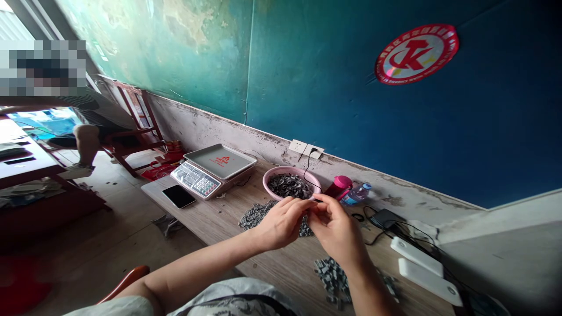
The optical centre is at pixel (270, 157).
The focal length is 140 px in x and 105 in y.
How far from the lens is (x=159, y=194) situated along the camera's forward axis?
643 millimetres

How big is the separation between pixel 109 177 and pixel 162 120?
1124 millimetres

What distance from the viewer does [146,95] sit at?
45.85 inches

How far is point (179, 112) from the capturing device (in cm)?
121.0

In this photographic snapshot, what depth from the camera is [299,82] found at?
55.5 cm

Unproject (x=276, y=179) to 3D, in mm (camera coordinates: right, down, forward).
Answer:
(30, 157, 744)

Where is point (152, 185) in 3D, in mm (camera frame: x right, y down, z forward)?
(-591, 189, 691)

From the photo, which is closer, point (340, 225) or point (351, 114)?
point (340, 225)

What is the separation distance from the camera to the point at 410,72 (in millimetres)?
384

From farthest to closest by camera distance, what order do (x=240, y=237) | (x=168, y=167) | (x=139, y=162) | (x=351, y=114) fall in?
(x=139, y=162) → (x=168, y=167) → (x=351, y=114) → (x=240, y=237)

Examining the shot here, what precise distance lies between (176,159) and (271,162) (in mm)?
1330

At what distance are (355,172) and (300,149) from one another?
1.004ft

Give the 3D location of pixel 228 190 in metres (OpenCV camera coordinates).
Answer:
(-0.214, 0.226, 0.703)

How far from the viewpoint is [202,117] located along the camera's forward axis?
108.8cm

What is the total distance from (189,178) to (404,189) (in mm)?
999

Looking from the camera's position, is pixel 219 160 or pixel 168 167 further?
pixel 168 167

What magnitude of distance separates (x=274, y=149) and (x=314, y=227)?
69.5 cm

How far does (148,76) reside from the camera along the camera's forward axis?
1074 mm

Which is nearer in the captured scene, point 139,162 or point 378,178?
point 378,178

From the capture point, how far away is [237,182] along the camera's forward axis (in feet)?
2.378

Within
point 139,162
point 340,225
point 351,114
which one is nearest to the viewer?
point 340,225

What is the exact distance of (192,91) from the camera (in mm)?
922

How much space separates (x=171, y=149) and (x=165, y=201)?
1.355m
